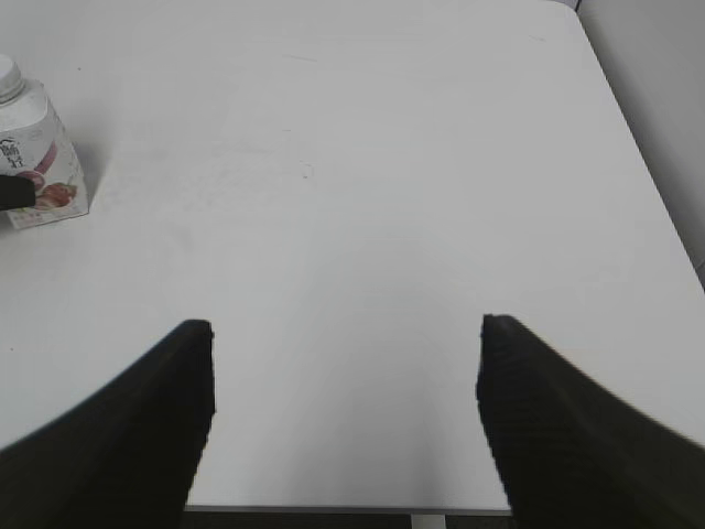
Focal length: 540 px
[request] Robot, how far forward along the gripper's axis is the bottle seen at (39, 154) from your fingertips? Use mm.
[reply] 310 mm.
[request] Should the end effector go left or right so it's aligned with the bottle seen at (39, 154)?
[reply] Left.
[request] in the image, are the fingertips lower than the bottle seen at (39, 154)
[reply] Yes.
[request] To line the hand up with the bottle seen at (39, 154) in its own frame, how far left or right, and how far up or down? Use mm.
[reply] 229 mm left; 35 mm down.
